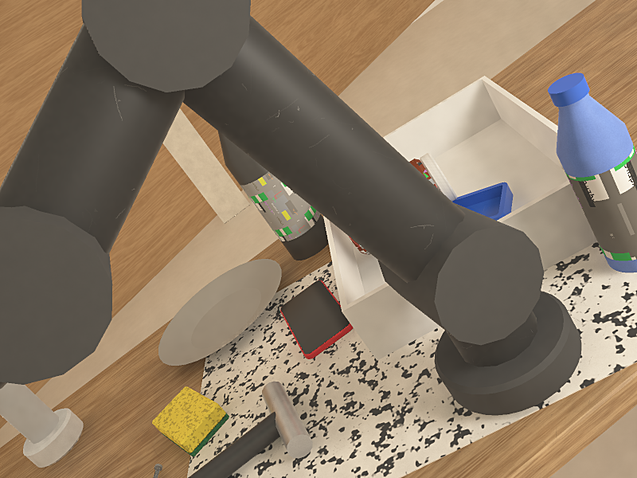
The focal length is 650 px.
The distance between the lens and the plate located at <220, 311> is 1.01 m.
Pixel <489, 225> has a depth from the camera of 0.49 m.
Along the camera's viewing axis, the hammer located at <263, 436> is 0.68 m out.
